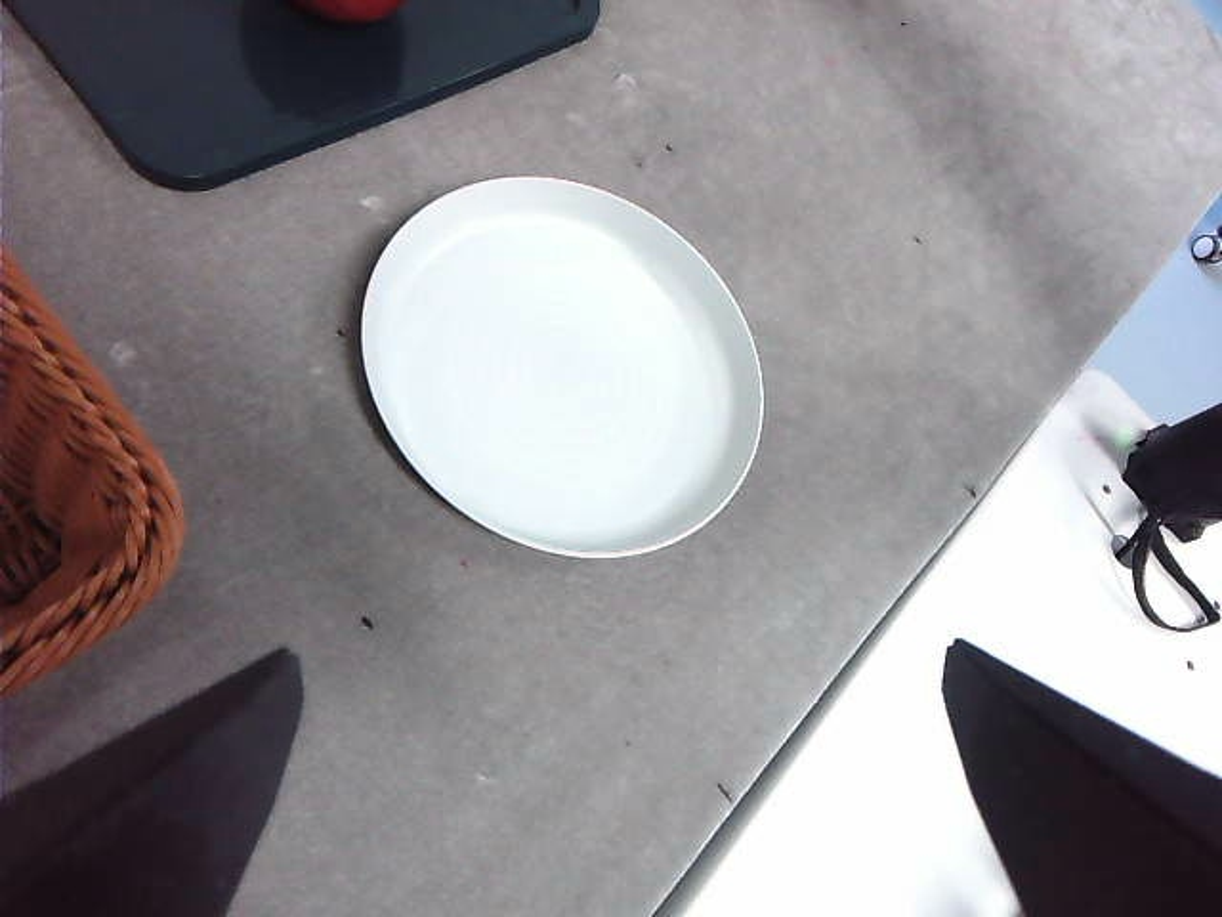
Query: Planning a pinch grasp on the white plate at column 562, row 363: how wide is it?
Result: 18.7 cm
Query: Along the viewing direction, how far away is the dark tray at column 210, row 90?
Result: 37.8 cm
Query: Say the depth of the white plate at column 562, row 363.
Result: 39.9 cm
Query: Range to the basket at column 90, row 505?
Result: 26.4 cm
